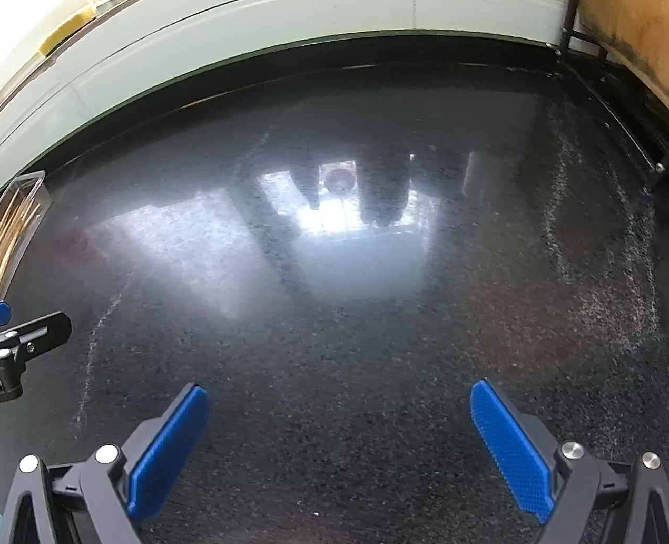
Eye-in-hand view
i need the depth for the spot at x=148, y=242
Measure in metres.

0.25

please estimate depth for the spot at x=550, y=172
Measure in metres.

0.22

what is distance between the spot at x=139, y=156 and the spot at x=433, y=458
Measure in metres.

0.42

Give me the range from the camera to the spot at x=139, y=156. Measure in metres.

0.33

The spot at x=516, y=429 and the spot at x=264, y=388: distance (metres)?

0.14

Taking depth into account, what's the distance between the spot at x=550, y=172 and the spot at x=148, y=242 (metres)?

0.35

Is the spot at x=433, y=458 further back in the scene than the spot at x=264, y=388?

no

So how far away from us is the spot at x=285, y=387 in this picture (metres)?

0.17

